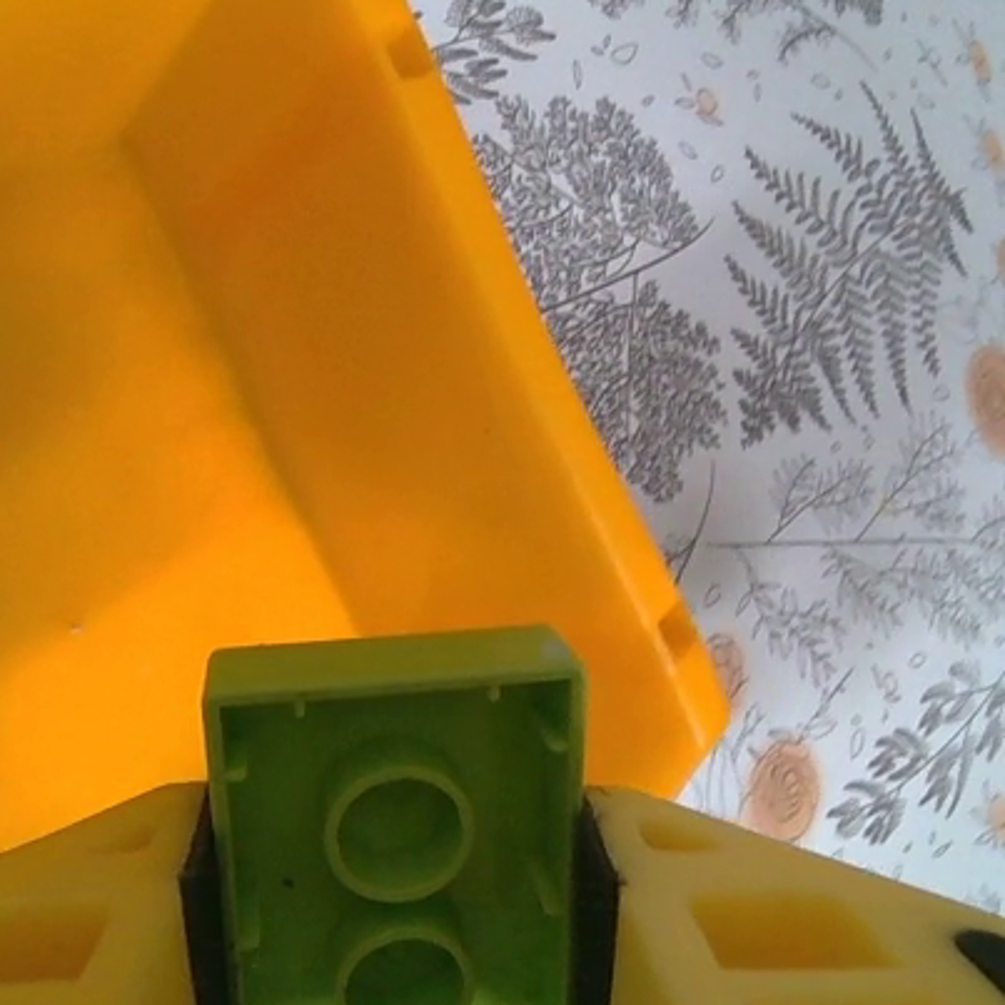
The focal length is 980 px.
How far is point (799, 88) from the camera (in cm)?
30.4
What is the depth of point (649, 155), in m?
0.26
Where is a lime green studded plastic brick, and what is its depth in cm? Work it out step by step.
Pixel: (397, 776)
Endpoints: (220, 852), (569, 852)
Span in pixels = 569 - 220 = 349 px
Physical span ≈ 2.9 cm
Distance from the camera = focal length * physical span / span in pixels = 980 * 2.9 / 349 = 8.1 cm
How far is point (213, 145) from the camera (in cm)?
15.8
